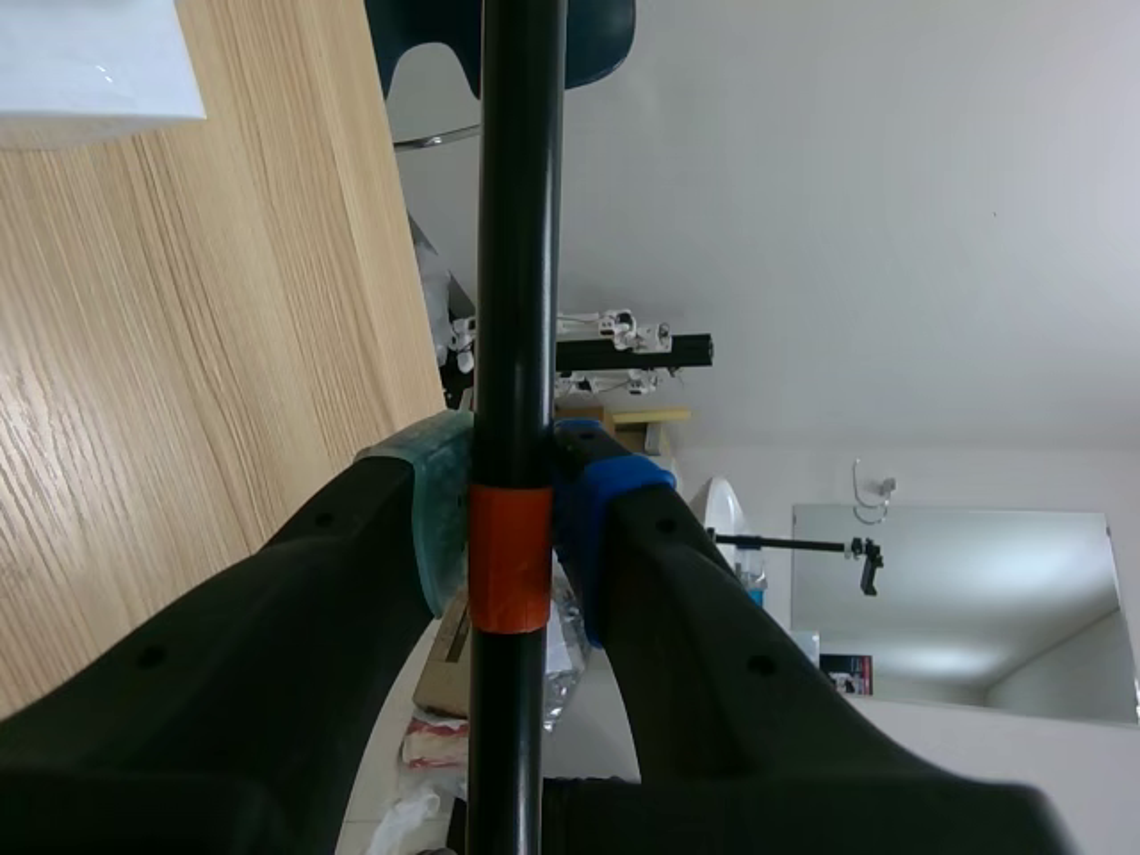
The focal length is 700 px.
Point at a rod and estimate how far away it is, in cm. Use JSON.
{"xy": [524, 31], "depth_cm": 10.1}
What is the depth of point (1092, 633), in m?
2.014
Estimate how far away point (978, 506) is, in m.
2.117
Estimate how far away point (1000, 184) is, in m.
1.267
